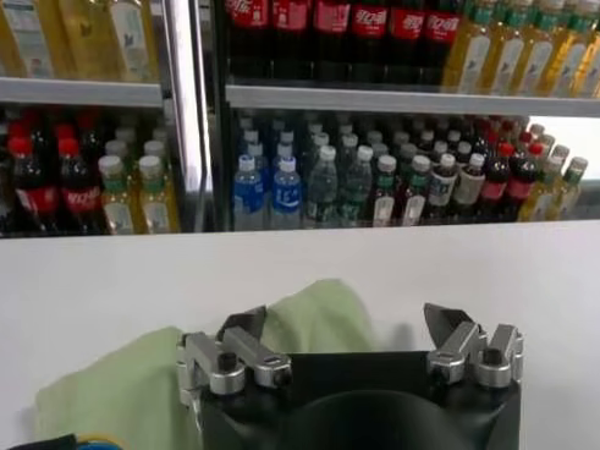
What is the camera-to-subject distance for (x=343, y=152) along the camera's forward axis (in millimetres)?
868

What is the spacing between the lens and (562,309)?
9.49 inches

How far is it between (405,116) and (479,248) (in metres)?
0.83

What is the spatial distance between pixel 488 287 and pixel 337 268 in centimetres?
9.9

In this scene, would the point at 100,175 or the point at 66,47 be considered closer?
the point at 66,47

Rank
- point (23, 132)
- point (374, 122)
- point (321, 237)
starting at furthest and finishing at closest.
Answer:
point (374, 122) > point (23, 132) > point (321, 237)

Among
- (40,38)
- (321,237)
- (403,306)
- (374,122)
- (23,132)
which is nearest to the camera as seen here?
(403,306)

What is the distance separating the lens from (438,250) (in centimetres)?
28.2

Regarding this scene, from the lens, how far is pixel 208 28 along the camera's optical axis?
0.63m

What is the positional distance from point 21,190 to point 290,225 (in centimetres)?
49.6

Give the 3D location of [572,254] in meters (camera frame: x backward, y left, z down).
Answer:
(-0.287, -0.206, 0.023)

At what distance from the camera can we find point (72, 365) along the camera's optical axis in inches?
7.70

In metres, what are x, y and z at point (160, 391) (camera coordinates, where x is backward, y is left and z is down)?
(-0.190, 0.063, 0.077)

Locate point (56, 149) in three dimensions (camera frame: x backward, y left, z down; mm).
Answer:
(-811, 459, -142)

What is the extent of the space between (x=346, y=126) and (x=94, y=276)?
30.32 inches

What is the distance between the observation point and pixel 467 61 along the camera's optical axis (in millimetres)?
761

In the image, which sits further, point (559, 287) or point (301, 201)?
point (301, 201)

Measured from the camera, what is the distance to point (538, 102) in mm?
797

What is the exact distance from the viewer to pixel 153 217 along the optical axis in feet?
2.79

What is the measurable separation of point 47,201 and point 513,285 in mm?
808

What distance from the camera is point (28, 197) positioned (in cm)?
77.3

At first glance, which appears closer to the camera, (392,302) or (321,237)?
(392,302)

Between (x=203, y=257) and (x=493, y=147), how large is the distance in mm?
838
